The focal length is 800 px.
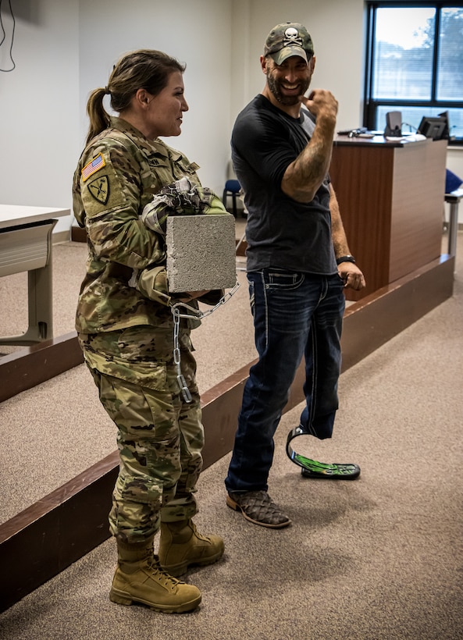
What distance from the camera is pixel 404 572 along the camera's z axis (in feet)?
7.11

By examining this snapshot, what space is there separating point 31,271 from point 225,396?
1.63m

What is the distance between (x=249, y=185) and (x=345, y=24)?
701 cm

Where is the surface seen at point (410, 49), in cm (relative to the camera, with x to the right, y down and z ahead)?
(195, -295, 871)

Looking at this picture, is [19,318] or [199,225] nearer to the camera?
[199,225]

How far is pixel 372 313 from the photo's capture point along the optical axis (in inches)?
166

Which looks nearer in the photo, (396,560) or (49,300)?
(396,560)

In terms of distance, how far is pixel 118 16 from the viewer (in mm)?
7324

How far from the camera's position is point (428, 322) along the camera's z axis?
4.83 metres

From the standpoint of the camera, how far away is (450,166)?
8.73 metres

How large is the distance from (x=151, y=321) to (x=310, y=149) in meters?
0.66

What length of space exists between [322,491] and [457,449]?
0.65 m

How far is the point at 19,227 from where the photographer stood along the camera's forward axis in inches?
152

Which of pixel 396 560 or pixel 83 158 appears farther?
pixel 396 560

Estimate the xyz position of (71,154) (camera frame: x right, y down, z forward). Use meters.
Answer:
(-1.43, -1.48, 7.14)

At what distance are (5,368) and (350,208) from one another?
7.83 feet

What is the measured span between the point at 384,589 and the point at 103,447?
1.22 m

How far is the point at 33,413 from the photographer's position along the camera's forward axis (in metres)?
3.25

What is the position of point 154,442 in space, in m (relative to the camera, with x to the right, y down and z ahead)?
(-0.18, 0.28, 1.83)

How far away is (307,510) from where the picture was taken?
254 cm

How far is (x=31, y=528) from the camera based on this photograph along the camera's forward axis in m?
1.99

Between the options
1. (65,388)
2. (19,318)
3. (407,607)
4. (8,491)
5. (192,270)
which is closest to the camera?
(192,270)

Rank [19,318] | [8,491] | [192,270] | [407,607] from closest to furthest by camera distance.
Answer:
[192,270]
[407,607]
[8,491]
[19,318]
